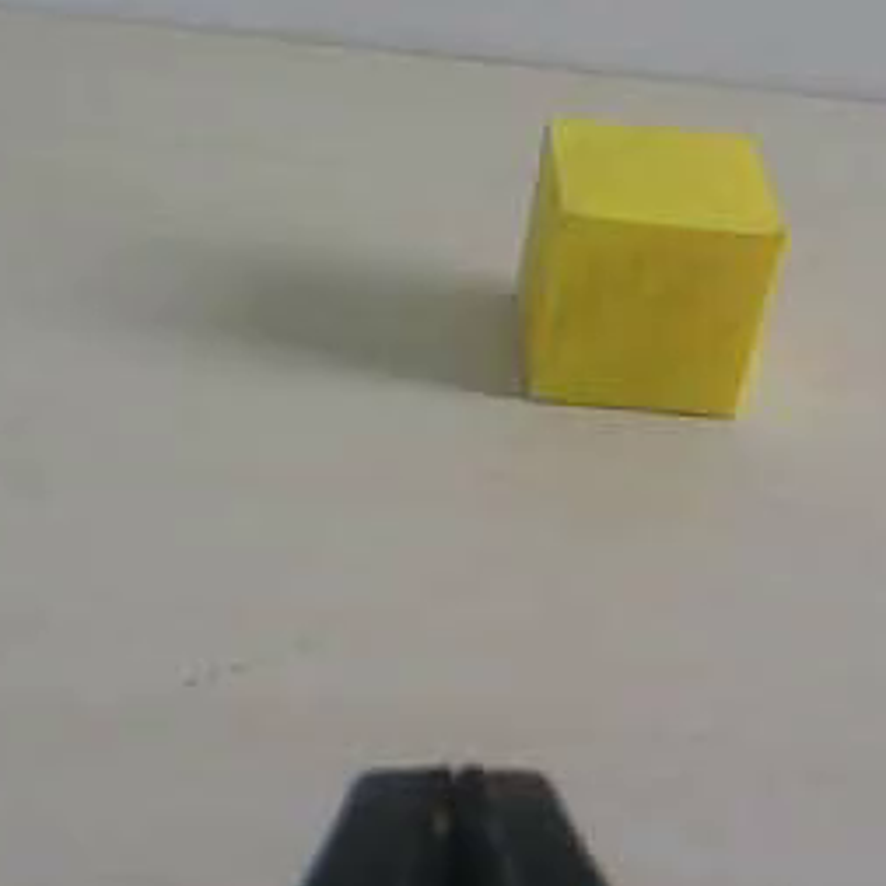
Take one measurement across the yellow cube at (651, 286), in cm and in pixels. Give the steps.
Real size ≈ 7.9 cm
Opposite edges: (640, 408), (666, 126)
Apparent size = sqrt((666 - 640)^2 + (408 - 126)^2) = 283 px
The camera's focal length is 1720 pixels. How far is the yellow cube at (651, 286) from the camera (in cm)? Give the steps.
Distance from the camera = focal length * real size / apparent size = 1720 * 7.9 / 283 = 48.0 cm
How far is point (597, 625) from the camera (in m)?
0.403
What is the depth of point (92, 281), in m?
0.501
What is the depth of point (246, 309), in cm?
49.7
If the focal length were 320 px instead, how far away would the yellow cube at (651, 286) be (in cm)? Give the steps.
Distance from the camera = focal length * real size / apparent size = 320 * 7.9 / 283 = 8.9 cm
